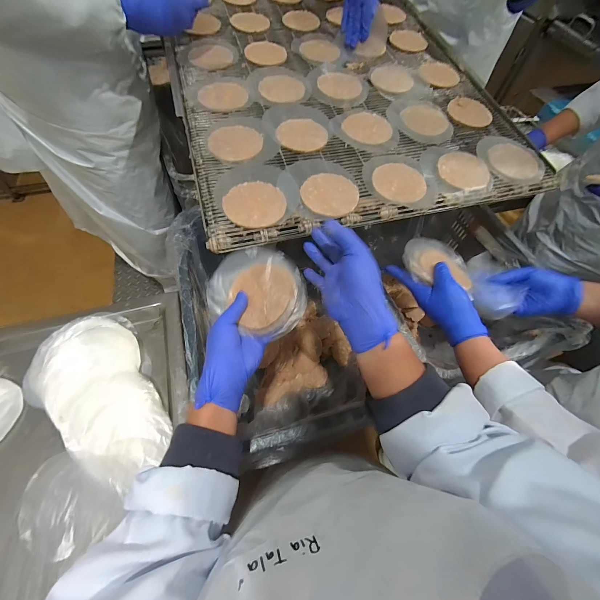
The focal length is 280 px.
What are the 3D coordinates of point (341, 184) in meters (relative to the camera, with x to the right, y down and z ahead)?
(0.064, -0.179, 0.434)

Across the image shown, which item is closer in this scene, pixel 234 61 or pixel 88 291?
pixel 234 61

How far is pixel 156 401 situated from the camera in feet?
1.454

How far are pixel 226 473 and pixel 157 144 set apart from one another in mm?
773

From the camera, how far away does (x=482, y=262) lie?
49.6cm

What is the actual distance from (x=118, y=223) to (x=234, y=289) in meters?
0.602

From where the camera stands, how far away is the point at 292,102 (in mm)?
523

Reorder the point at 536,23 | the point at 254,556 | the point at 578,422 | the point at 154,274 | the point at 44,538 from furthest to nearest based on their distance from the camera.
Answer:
1. the point at 536,23
2. the point at 154,274
3. the point at 44,538
4. the point at 578,422
5. the point at 254,556

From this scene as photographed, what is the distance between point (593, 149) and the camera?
0.647 m

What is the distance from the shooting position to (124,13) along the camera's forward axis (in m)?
0.449

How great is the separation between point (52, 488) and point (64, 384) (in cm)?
13.9

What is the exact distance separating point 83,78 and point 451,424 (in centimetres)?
79.6

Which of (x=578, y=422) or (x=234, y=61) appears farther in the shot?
(x=234, y=61)

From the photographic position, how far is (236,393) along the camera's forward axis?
0.341 m

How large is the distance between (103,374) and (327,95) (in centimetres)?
63.1

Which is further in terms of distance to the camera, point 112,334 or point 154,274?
point 154,274

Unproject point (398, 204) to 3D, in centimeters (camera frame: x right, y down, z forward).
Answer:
(14.8, -14.4, 42.3)

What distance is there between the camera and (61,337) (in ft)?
1.603

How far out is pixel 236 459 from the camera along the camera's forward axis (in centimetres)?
32.3

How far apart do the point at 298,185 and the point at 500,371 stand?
0.362m

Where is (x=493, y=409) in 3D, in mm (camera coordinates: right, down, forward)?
(219, 124, 318)

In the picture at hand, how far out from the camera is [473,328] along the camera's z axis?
0.369 metres

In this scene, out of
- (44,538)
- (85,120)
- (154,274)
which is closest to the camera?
(44,538)
